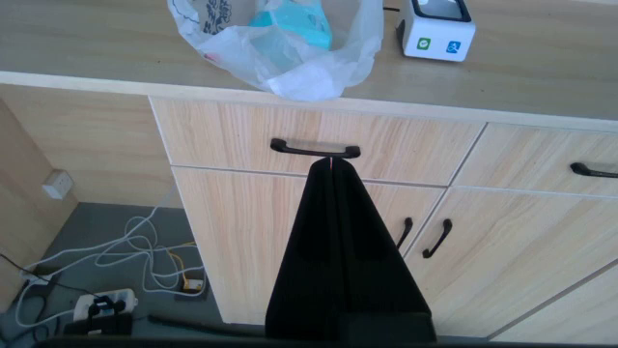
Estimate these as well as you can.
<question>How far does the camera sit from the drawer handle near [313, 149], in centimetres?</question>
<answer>46.8 cm.</answer>
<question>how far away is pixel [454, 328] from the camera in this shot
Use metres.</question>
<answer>I'd estimate 1.000 m.</answer>
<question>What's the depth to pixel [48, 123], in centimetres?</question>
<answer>Roughly 106.8 cm from the viewpoint.</answer>
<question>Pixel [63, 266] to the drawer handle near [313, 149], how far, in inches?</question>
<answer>Somewhere around 49.9 in.</answer>
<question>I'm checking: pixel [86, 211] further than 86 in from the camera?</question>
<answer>no</answer>
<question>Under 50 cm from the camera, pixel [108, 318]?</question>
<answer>no</answer>
